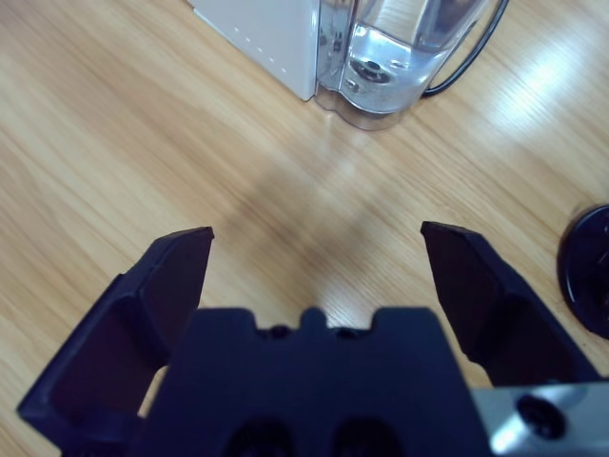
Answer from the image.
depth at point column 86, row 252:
20.8cm
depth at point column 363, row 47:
15.8cm
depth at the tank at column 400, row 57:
15.6cm
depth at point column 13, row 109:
21.6cm
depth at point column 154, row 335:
7.8cm
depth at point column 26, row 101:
21.7cm
